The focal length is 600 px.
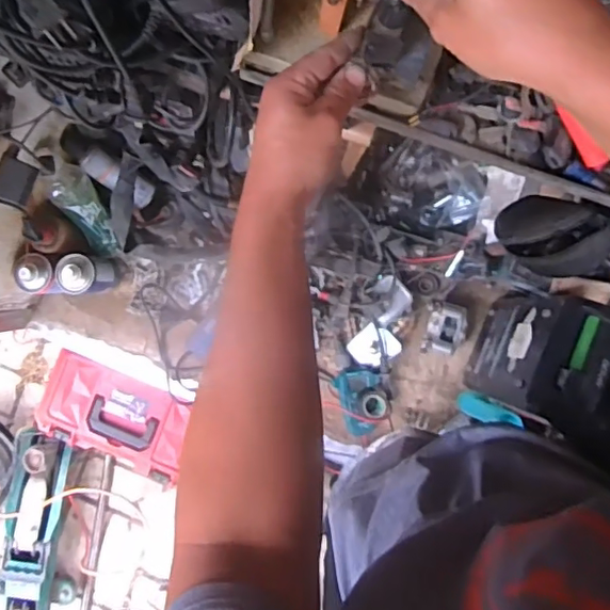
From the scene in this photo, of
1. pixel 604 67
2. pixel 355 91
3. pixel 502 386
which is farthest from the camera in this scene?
pixel 502 386

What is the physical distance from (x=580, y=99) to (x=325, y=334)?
0.790 meters

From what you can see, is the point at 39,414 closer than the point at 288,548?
No

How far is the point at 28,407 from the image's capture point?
4.524ft

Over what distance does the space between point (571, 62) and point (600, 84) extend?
1.7cm

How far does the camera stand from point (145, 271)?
41.89 inches

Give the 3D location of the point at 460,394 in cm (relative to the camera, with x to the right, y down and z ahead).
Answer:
(25.2, 14.0, 108.0)

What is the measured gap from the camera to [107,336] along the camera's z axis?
1.065 meters

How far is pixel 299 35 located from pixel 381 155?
559mm

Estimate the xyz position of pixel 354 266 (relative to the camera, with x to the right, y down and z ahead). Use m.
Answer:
(0.075, -0.069, 0.991)

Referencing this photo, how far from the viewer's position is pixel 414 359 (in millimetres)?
1075

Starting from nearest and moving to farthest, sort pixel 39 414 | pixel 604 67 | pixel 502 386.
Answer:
pixel 604 67 < pixel 502 386 < pixel 39 414

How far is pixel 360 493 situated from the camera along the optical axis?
636mm

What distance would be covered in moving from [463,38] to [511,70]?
1.18 inches

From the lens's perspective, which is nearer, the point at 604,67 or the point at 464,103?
the point at 604,67

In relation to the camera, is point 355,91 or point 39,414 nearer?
point 355,91

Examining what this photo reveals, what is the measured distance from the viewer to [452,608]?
36.1cm

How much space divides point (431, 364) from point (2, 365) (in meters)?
0.970

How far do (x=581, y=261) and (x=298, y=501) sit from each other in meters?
0.382

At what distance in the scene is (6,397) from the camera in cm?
137.3

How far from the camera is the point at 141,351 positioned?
106.9 cm

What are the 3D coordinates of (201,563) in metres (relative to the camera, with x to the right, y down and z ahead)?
(-0.059, 0.137, 0.343)

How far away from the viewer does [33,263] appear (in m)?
0.885
